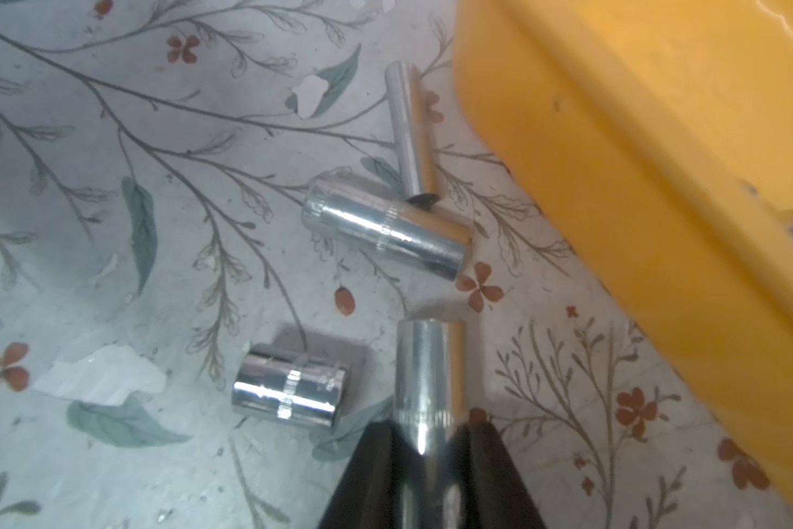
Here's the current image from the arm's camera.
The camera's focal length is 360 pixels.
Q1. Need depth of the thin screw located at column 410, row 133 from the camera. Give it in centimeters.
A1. 12.0

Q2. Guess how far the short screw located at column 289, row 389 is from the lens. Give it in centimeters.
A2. 9.0

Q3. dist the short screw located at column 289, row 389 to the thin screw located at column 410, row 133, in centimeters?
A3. 7.9

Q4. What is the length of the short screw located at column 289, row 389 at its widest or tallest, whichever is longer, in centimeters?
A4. 2.7

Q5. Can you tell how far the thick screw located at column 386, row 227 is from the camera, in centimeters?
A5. 10.4

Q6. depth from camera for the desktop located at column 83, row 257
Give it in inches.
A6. 4.3

